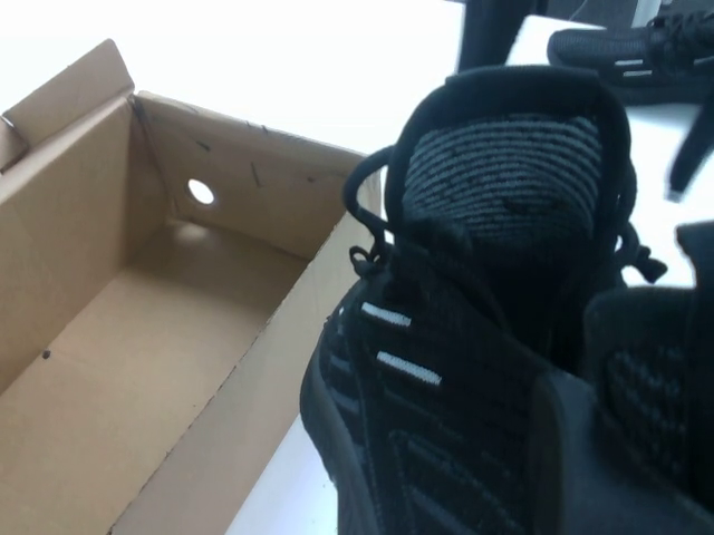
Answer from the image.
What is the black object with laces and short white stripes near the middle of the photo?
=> It is a black shoe.
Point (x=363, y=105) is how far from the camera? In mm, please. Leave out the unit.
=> 702
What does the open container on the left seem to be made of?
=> Brown cardboard
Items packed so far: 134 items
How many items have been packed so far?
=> So far, 134 items have been packed.
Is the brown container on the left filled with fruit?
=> No, there is no fruit in it.
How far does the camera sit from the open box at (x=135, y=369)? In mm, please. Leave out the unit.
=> 480
